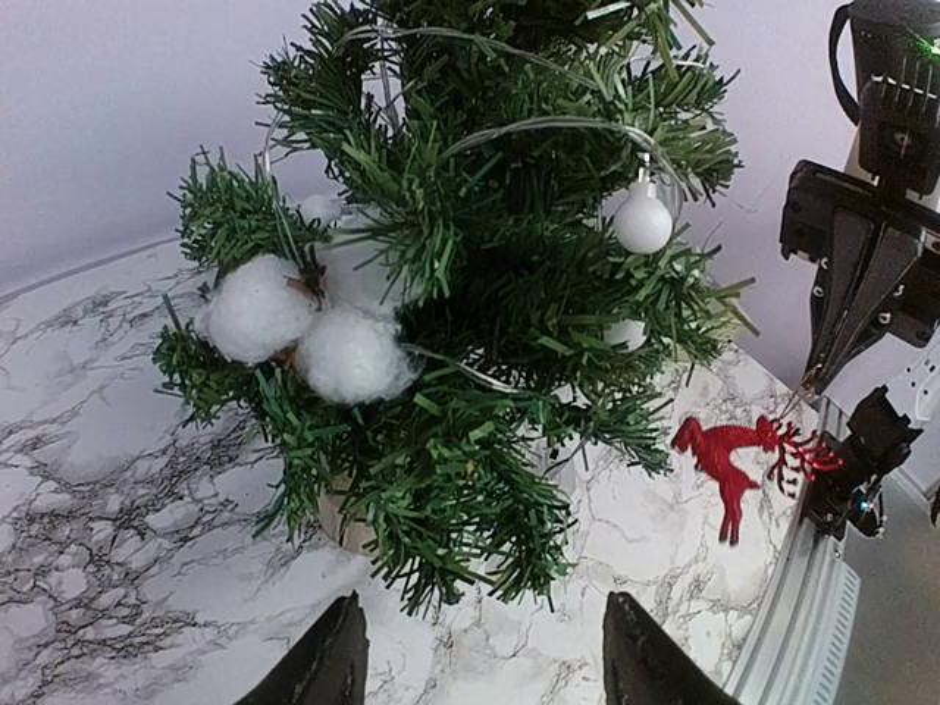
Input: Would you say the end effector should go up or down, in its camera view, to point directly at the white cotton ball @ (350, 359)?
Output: up
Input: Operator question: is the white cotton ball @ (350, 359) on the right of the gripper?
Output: Nope
